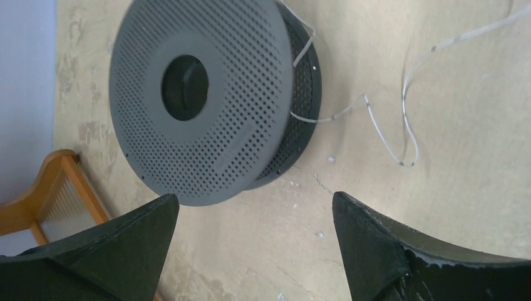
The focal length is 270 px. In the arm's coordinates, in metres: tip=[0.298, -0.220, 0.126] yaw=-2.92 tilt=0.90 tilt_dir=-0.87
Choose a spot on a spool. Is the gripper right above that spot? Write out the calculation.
Spool: pixel (211, 73)
Spot straight below the gripper: (321, 175)
Offset right in the image ≈ -0.064 m
Offset up in the image ≈ 0.082 m
Image right, in the arm's axes = (cos(yaw), sin(yaw)) = (cos(-2.92), sin(-2.92)) = (-0.976, -0.220)
Image up, in the arm's axes = (-sin(yaw), cos(yaw)) = (0.220, -0.976)
Move = offset right · image right + offset up · image up = -0.064 · (-0.976, -0.220) + 0.082 · (0.220, -0.976) = (0.081, -0.066) m
Goal = tip + move = (0.298, -0.220) + (0.081, -0.066) = (0.379, -0.286) m
Length of the move = √(0.081² + (-0.066)²) = 0.104 m
Lined up (within 0.02 m)? 0.104 ≥ 0.02, so no
